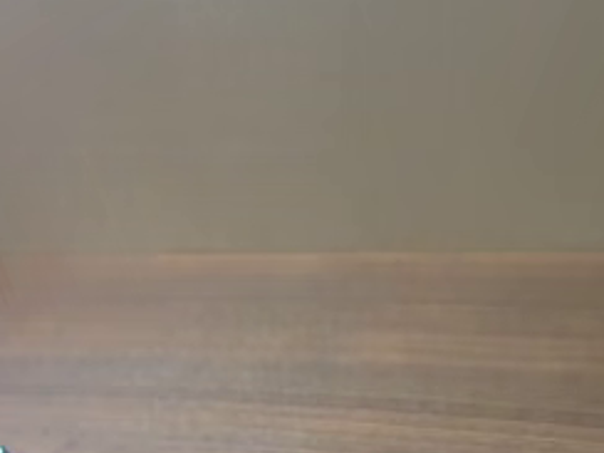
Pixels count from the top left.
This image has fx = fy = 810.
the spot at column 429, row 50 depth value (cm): 60.9
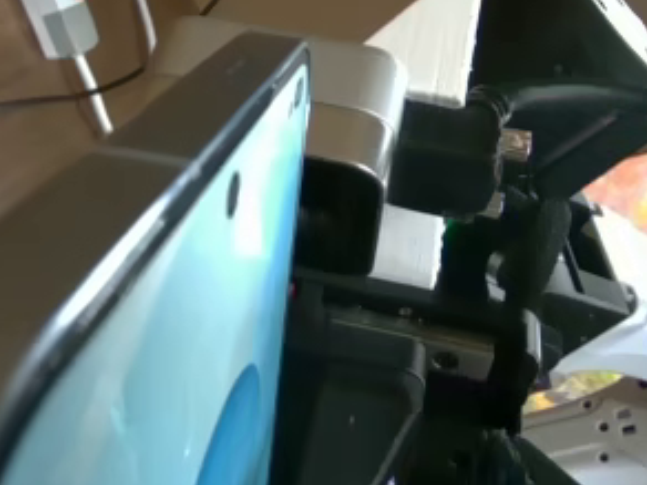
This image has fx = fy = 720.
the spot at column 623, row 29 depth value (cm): 17.6
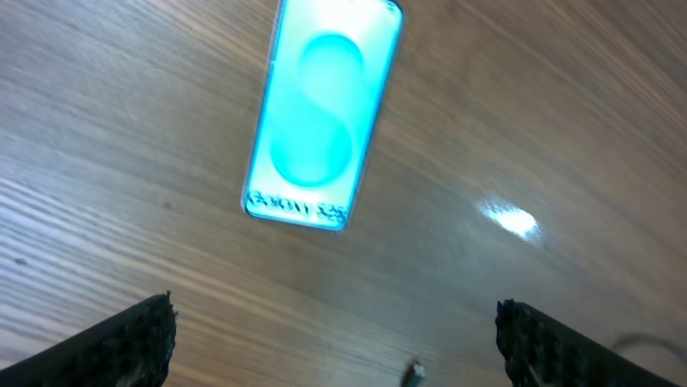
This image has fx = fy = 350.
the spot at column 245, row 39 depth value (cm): 19.8
